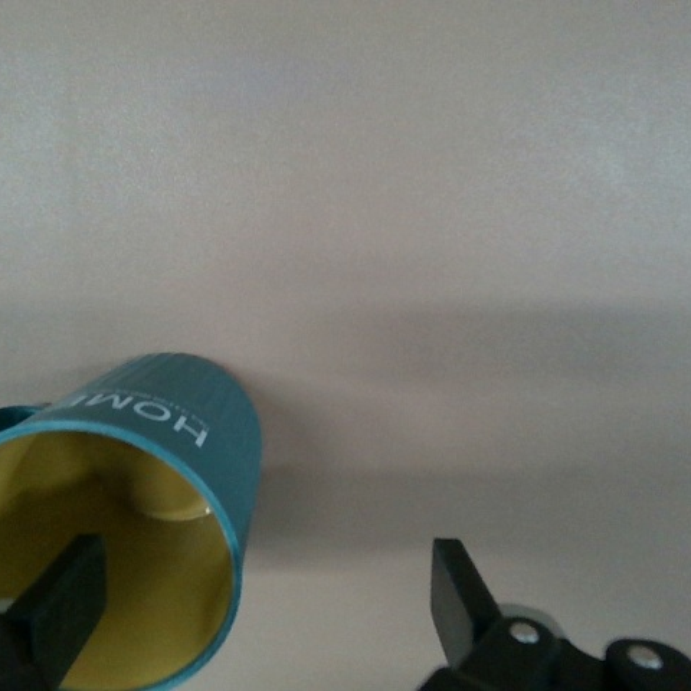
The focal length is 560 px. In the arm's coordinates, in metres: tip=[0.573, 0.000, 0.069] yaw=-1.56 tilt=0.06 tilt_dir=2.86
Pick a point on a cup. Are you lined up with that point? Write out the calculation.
Cup: pixel (55, 485)
Spot straight below the gripper: (285, 458)
Error right in the image ≈ -0.085 m
Error up in the image ≈ 0.002 m
Image right, in the arm's axes = (cos(yaw), sin(yaw)) = (cos(-1.56), sin(-1.56)) = (0.011, -1.000)
Image up, in the arm's axes = (-sin(yaw), cos(yaw)) = (1.000, 0.011)
Move = error right · image right + error up · image up = -0.085 · (0.011, -1.000) + 0.002 · (1.000, 0.011) = (0.001, 0.085) m
Target = tip + move = (0.573, 0.000) + (0.001, 0.085) = (0.574, 0.085) m
Length of the move = √(0.001² + 0.085²) = 0.085 m
Lined up (within 0.02 m)? 0.085 ≥ 0.02, so no
